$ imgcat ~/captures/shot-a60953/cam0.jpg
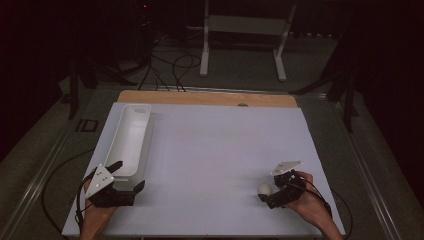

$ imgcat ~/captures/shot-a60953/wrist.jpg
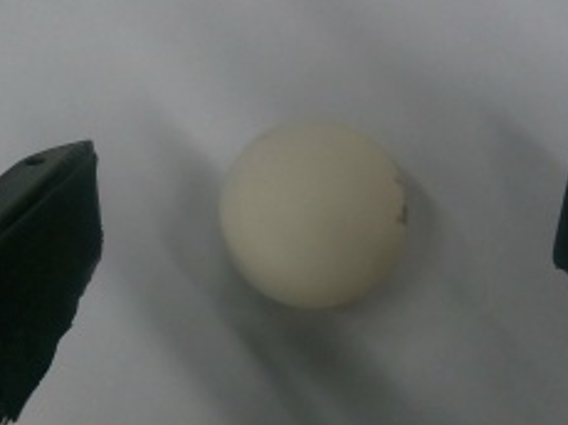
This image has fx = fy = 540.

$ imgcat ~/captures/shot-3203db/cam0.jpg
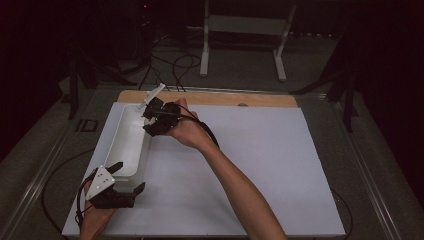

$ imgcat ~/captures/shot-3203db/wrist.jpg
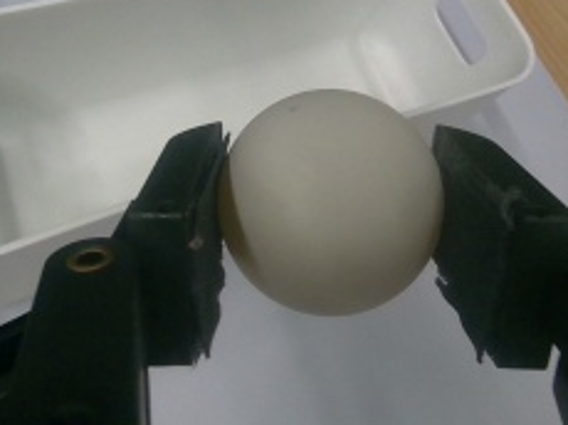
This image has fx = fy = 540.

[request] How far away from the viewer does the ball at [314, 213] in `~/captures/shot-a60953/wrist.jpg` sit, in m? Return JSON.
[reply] {"estimate_m": 0.104}
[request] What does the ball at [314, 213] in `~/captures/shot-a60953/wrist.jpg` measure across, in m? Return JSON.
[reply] {"estimate_m": 0.039}
